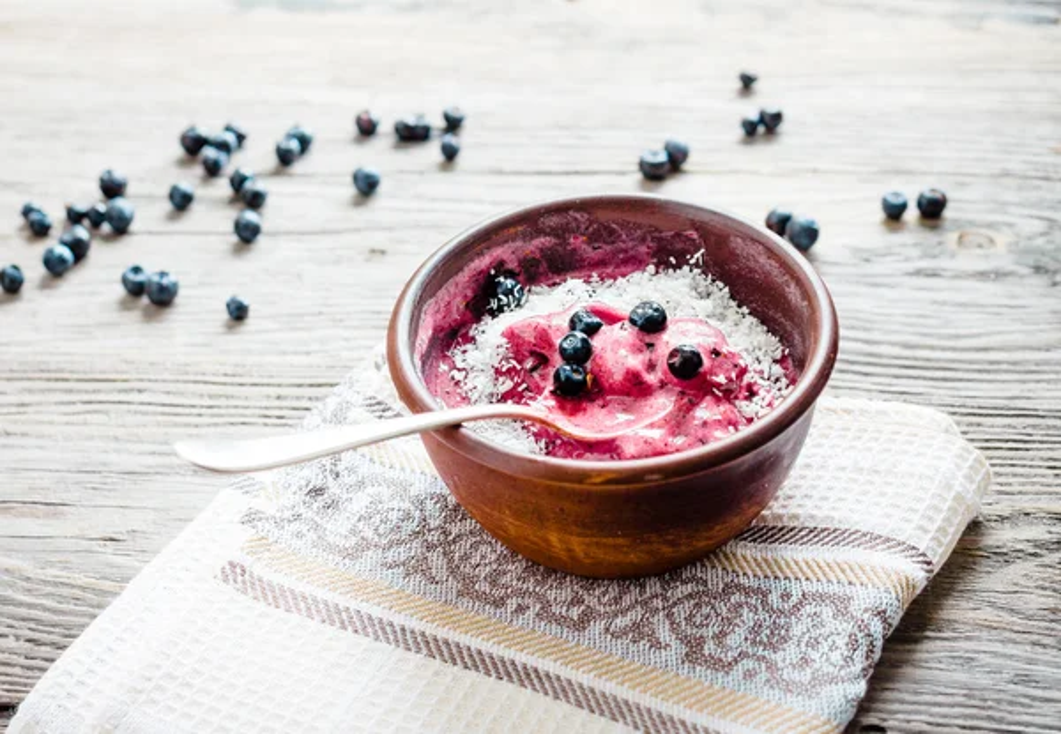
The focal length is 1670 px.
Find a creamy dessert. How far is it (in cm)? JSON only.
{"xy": [614, 359], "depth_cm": 54.2}
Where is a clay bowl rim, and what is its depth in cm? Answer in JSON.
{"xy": [628, 466], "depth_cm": 48.5}
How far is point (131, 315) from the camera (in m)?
0.72
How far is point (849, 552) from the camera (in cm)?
55.0
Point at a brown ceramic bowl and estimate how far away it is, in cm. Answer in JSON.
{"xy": [621, 489], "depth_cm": 48.9}
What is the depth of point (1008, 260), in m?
0.72
